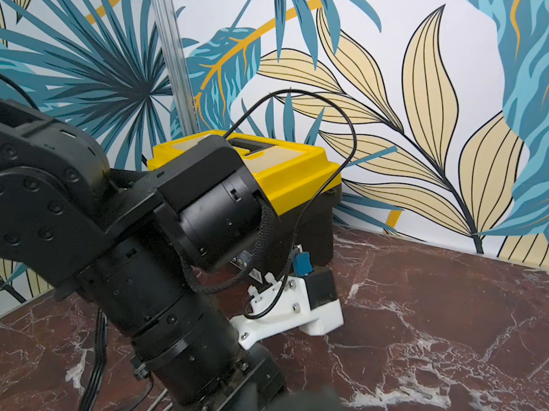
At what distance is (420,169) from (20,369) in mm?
642

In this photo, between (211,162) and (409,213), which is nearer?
(211,162)

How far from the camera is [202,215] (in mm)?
196

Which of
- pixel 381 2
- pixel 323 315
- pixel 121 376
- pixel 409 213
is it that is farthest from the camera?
pixel 409 213

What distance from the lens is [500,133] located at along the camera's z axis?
46.6 cm

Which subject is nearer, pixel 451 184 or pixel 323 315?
pixel 323 315

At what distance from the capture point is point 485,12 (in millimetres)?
433

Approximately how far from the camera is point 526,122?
1.456ft

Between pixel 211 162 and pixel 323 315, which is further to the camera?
pixel 323 315

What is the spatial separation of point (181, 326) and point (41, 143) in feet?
0.389

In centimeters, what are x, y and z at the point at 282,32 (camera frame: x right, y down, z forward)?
(1.7, -29.9, 62.1)

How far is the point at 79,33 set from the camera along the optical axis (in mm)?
645

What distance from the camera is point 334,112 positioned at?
0.613 m

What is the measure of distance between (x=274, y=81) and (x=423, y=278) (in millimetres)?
447

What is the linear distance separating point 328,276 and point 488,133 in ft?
1.243

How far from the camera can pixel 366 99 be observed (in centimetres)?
57.0

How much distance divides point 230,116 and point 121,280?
629 mm

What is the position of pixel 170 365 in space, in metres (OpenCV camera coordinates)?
(-0.063, 0.092, 0.202)

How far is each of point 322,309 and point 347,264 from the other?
286 millimetres

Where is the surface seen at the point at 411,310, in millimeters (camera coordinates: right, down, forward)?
(183, 130, 424)

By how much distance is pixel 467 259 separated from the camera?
19.67 inches

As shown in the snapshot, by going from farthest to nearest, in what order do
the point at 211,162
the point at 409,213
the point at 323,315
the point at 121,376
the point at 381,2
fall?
the point at 409,213
the point at 381,2
the point at 121,376
the point at 323,315
the point at 211,162

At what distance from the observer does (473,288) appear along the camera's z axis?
442 mm
